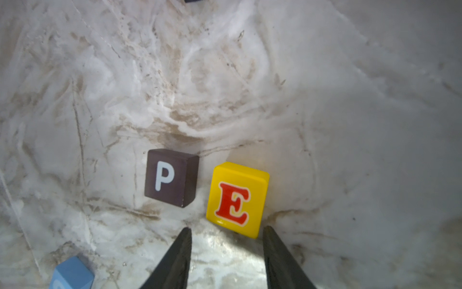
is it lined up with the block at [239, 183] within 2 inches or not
Yes
